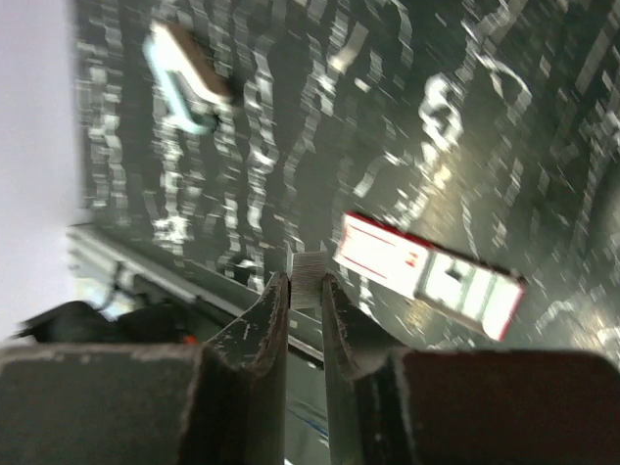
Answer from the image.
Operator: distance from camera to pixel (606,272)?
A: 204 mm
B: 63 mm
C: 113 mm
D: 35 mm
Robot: A
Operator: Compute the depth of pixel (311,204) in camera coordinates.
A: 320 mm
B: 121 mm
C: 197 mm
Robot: A
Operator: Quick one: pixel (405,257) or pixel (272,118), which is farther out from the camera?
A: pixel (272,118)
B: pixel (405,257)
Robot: A
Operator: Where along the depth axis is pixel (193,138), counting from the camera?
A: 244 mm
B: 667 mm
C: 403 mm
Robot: C
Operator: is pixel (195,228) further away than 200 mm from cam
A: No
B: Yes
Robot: B
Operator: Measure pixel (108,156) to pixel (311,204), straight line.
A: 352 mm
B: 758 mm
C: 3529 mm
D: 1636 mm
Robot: A
